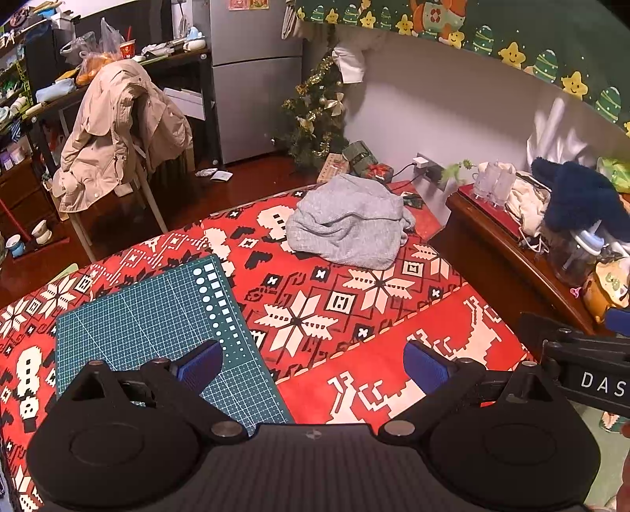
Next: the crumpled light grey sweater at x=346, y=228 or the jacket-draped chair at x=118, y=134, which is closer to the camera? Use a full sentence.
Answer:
Of the crumpled light grey sweater at x=346, y=228 and the jacket-draped chair at x=118, y=134, the shallower in depth is the crumpled light grey sweater.
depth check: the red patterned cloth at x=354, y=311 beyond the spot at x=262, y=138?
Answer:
No
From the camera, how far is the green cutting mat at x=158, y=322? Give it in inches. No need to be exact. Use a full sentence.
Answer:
Looking through the camera, the green cutting mat at x=158, y=322 is about 14 in away.
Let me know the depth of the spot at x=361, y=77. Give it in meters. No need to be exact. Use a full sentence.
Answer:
From the viewpoint of this photo, the spot at x=361, y=77 is 1.05 m away.
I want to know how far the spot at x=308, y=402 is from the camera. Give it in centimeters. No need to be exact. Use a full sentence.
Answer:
The camera sees the spot at x=308, y=402 at a depth of 29 cm.
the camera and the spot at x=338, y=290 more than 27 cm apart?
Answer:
Yes
